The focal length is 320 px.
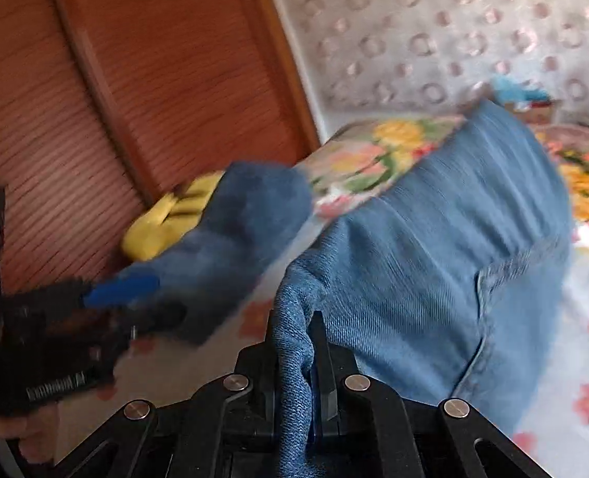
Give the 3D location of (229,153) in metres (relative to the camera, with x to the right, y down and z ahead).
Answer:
(-0.208, -0.273, 0.997)

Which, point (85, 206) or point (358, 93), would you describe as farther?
point (358, 93)

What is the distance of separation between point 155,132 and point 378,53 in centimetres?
142.6

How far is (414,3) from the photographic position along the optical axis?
1293 millimetres

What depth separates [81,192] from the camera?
653 mm

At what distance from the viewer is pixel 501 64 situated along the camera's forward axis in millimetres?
1260

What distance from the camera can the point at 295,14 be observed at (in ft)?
5.499

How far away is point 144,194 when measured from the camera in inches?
30.89

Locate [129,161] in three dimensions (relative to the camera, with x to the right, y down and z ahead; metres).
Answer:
(-0.420, -0.197, 0.734)

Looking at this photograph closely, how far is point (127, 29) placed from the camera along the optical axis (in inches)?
24.98

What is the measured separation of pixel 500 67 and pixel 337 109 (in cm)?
108.6

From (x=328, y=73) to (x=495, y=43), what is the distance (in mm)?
1054

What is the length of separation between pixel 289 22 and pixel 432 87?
98.2cm

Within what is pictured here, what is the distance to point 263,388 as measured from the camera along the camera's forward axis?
0.083 m

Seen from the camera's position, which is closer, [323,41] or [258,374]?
[258,374]

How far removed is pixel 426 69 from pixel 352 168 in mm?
1048

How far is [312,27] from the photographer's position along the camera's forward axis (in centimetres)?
169.0

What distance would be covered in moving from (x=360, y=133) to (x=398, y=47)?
0.807 metres

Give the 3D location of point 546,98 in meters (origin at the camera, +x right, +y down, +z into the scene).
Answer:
(1.271, -0.712, 1.152)

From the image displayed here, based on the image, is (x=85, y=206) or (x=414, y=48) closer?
(x=85, y=206)

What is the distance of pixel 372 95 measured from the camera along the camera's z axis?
5.943 ft

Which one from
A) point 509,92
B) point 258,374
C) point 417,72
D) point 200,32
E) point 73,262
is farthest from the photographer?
point 417,72

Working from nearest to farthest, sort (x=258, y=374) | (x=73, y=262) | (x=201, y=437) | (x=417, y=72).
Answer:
(x=201, y=437) → (x=258, y=374) → (x=73, y=262) → (x=417, y=72)
